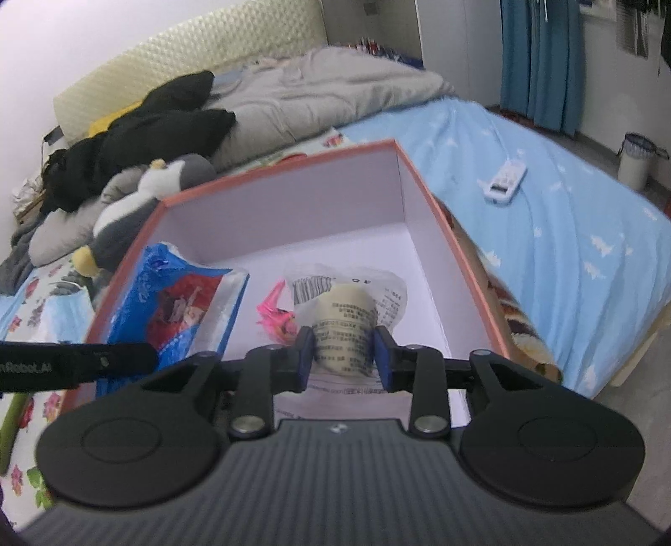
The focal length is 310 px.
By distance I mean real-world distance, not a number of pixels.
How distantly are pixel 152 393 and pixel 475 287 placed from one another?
161 mm

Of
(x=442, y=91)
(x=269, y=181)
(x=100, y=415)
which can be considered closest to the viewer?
(x=100, y=415)

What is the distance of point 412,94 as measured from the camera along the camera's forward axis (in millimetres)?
732

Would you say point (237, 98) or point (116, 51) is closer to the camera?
point (237, 98)

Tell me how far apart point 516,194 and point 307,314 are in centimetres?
39.4

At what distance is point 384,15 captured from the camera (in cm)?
156.1

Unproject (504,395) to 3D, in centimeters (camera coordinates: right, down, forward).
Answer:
(3.8, 3.2, 6.1)

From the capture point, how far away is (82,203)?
2.037ft

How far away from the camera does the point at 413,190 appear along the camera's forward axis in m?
0.296

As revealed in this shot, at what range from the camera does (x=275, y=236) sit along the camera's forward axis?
1.324 ft

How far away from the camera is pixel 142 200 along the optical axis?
43.8 centimetres

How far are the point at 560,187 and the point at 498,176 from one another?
0.110m

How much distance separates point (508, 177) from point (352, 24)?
185.8 cm

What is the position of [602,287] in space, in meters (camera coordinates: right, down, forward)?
(0.289, 0.031, 0.253)

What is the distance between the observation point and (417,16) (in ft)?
4.374

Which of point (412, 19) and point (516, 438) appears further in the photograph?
point (412, 19)

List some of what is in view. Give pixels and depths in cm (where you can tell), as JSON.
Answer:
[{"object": "beige roll", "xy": [342, 311], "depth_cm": 14.1}, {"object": "box", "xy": [424, 202]}, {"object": "grey duvet", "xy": [315, 88], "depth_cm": 76.6}, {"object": "tissue pack", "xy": [168, 303], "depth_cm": 17.1}]

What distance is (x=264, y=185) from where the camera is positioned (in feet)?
1.155
